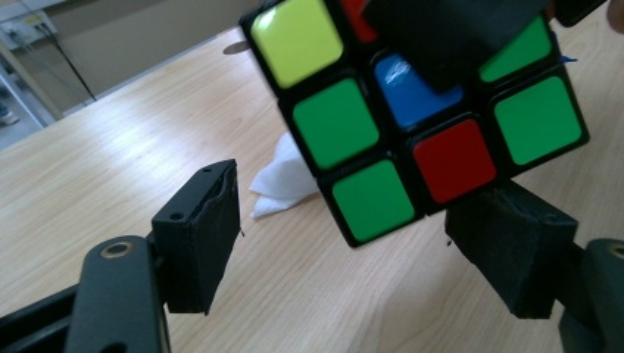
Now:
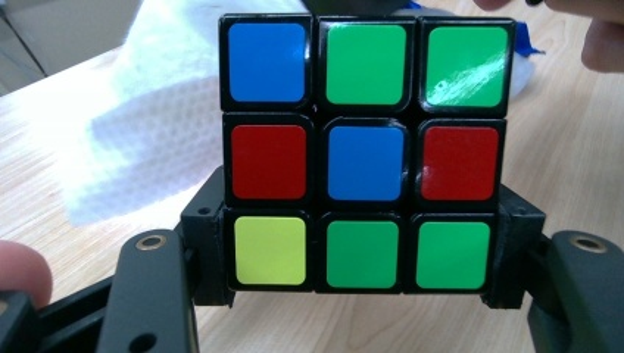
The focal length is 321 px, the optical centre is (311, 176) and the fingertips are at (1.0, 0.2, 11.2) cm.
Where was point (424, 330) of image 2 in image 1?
[452, 338]
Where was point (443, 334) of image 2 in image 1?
[470, 343]
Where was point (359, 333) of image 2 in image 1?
[389, 340]
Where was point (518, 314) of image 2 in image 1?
[547, 324]
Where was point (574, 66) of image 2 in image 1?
[608, 70]
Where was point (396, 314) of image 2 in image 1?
[424, 322]
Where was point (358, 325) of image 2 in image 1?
[387, 333]
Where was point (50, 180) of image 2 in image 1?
[104, 196]
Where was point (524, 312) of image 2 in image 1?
[554, 322]
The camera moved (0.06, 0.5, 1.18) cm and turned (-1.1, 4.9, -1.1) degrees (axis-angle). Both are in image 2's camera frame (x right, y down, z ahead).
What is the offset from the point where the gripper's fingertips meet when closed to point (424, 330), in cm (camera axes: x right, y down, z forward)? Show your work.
In image 1: (452, 338)
Lens distortion: small
Corrected for the turn = (452, 338) rotated by (1.1, -4.9, 1.1) degrees = (416, 328)
Shift in x = 416 − 424 = -8 px, too small to triangulate
Depth by eye ≈ 13.1 cm
Right of the camera = (x − centre x) × depth ÷ focal length = (424 − 311) × 13.1 ÷ 321 = 4.6 cm
Down from the camera = (y − centre y) × depth ÷ focal length = (330 − 176) × 13.1 ÷ 321 = 6.3 cm
From the fingertips = (right, down, depth) − fingertips = (4.6, 6.3, 13.1) − (1.0, 0.2, 11.2) = (3.6, 6.1, 1.9) cm
Between the fingers? no
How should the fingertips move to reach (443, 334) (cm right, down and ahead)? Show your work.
In image 1: (470, 343)
Lens distortion: small
Corrected for the turn = (470, 343) rotated by (1.1, -4.9, 1.1) degrees = (433, 332)
Shift in x = 433 − 443 = -10 px
Pixels from centre = 433 − 311 = 122 px
Depth = (focal length × move right − pixels from centre × move ahead) ÷ shift = (321 × 0.06 − 122 × 1.18) ÷ (-10) = (19.26 − 143.96) ÷ (-10) = -124.7 ÷ (-10) = 12.5 cm
Right of the camera = (x − centre x) × depth ÷ focal length = (443 − 311) × 12.5 ÷ 321 = 5.1 cm
Down from the camera = (y − centre y) × depth ÷ focal length = (334 − 176) × 12.5 ÷ 321 = 6.2 cm
From the fingertips = (right, down, depth) − fingertips = (5.1, 6.2, 12.5) − (1.0, 0.2, 11.2) = (4.1, 6.0, 1.3) cm
Between the fingers? no
